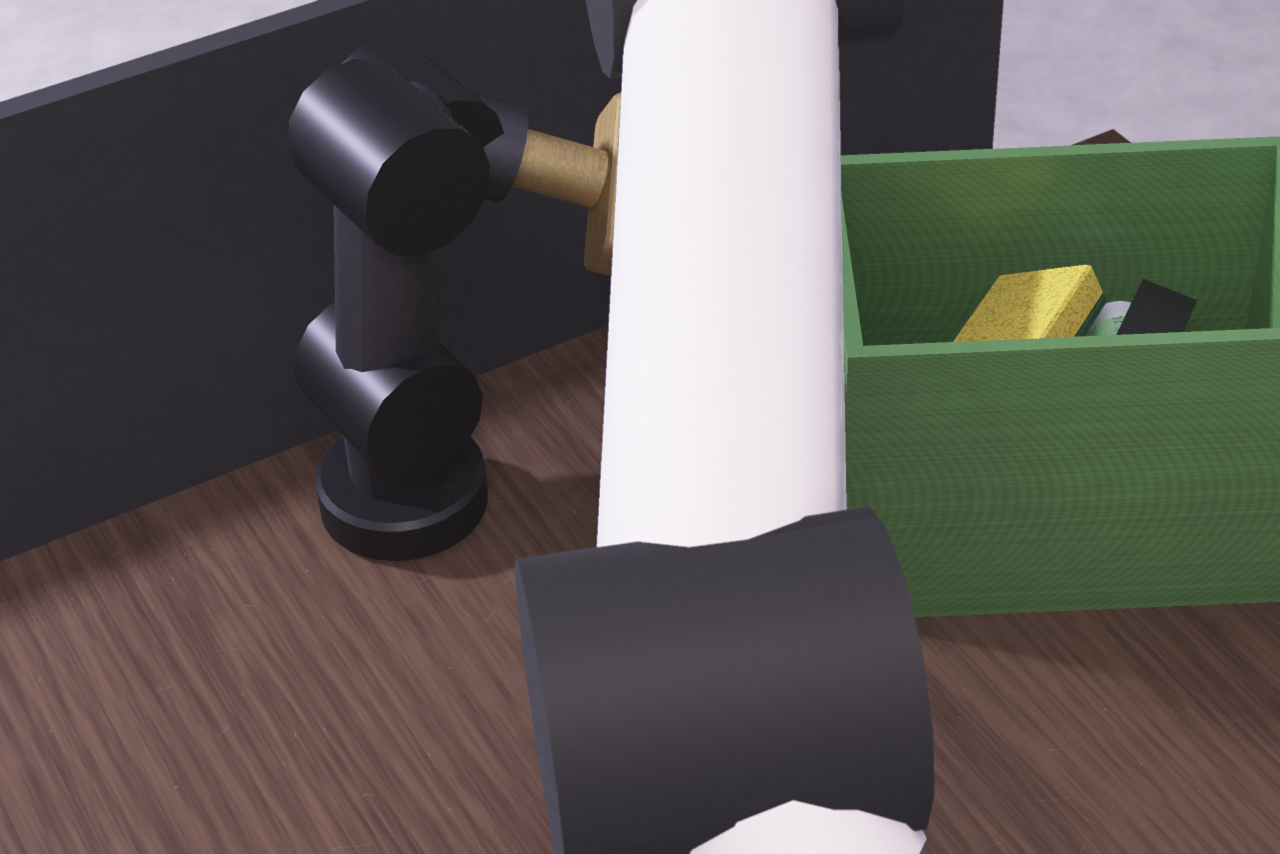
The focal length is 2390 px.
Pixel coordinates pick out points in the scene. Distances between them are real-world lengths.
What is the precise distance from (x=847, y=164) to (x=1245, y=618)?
1.258ft

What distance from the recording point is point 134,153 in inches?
65.58

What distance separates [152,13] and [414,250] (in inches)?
77.11

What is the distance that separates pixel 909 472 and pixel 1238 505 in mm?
208

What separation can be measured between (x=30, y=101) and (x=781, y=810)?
1047mm

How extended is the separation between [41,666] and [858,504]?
53.0cm

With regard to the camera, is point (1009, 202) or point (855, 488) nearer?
point (855, 488)

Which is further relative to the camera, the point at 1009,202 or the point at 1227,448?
the point at 1009,202

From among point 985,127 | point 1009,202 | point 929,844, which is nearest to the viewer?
point 929,844

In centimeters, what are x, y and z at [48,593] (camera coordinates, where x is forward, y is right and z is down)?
(157.3, -38.9, 11.0)

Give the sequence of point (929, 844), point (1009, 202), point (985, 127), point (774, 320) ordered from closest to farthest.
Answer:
point (774, 320) → point (929, 844) → point (1009, 202) → point (985, 127)

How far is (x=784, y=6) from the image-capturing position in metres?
0.887

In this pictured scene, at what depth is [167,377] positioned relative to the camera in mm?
1796

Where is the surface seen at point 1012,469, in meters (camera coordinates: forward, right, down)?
(1.443, 0.225, 0.026)

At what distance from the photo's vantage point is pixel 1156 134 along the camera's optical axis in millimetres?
2964

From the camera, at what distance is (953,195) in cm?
154.1

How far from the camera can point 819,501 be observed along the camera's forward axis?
783 millimetres

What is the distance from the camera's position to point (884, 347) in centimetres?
138.7

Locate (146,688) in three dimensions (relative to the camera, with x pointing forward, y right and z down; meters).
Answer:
(1.507, -0.311, 0.165)

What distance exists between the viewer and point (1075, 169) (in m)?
1.530

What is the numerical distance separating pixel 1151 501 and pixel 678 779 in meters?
0.806

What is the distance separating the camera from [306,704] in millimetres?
1491

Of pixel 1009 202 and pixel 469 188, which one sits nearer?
pixel 469 188
